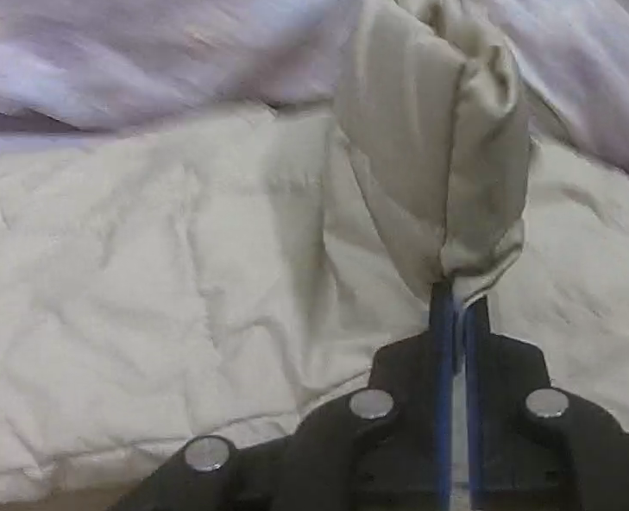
The z-distance from the camera to the point at (569, 66) is 37.5 centimetres.
The z-distance from the camera to the point at (82, 96) is 40.1 centimetres.
The z-distance from the camera to the point at (147, 332) is 28.7 centimetres.
The z-distance from the camera to the point at (38, 378) is 25.1 centimetres.
The z-distance from the camera to the point at (124, 463) is 23.7 centimetres.
